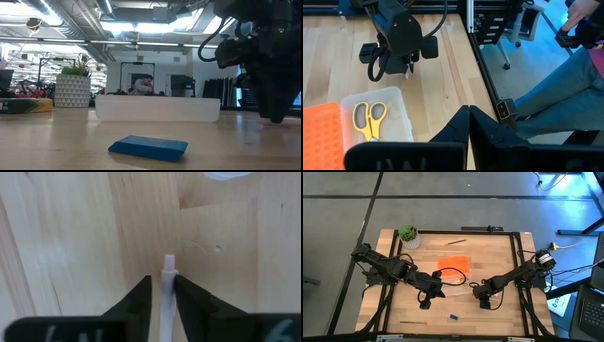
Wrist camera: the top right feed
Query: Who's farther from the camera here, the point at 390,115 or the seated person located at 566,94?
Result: the seated person located at 566,94
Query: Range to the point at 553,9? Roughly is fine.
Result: 217 cm
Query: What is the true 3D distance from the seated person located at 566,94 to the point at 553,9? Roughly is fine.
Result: 199 cm
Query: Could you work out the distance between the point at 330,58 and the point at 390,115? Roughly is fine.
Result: 25 cm
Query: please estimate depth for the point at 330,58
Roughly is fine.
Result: 43 cm
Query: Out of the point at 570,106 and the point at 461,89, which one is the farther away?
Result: the point at 570,106
